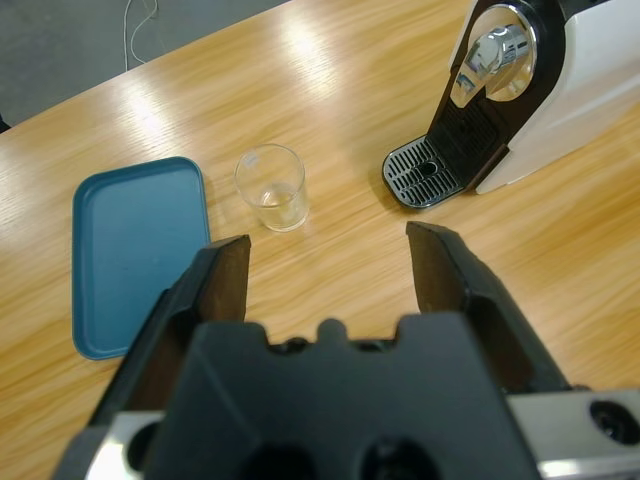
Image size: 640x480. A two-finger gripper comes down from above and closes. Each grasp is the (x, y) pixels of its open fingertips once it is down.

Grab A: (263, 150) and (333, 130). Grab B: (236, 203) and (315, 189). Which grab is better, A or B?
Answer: B

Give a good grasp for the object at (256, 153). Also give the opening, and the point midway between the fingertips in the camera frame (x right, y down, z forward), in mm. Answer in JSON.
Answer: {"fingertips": [[234, 198], [309, 166]], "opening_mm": 90, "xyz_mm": [-61, -86, 332]}

